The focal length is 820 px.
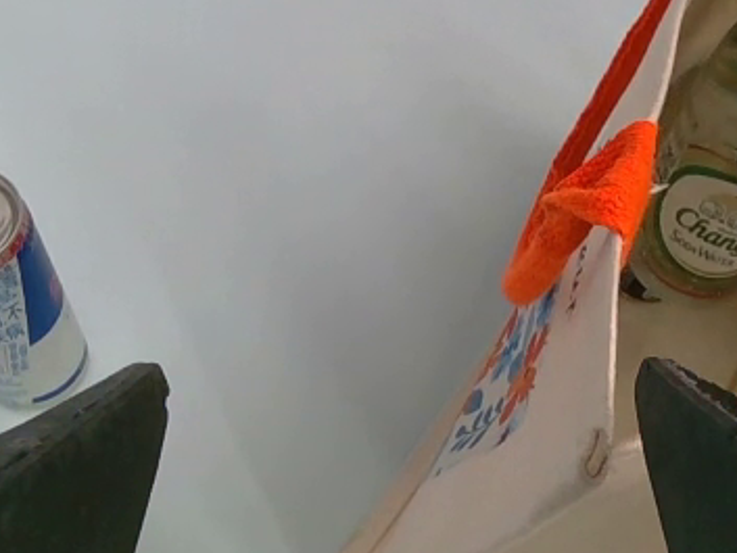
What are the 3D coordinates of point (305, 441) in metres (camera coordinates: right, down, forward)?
(-0.032, 0.085, 0.419)

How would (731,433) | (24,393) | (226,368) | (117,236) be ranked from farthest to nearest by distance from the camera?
(117,236) > (226,368) > (24,393) > (731,433)

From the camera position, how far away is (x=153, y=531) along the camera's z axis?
0.39 m

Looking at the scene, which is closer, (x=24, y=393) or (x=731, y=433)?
(x=731, y=433)

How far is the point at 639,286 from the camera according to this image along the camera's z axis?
1.527 feet

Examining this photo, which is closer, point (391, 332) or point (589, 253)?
point (589, 253)

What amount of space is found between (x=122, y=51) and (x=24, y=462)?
0.49 metres

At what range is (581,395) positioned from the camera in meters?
0.16

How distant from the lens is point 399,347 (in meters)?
0.45

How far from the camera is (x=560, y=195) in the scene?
0.642 feet

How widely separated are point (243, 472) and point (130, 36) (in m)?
0.31

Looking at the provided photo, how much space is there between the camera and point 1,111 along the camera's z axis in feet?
1.67

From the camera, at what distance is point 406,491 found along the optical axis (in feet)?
1.32

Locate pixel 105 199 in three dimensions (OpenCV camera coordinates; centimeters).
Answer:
(-15.3, -4.5, 48.3)

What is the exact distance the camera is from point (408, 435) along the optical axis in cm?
42.6

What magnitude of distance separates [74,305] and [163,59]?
0.19 meters

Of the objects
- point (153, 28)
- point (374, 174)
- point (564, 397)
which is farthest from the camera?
point (153, 28)

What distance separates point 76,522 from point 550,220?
13.4 centimetres

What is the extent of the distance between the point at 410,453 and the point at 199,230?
178 millimetres

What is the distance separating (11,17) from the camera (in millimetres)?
549

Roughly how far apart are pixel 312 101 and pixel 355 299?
0.492 feet

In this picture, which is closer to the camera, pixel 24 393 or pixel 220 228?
pixel 24 393

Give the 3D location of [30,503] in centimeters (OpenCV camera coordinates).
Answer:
(-4.1, 2.7, 9.9)
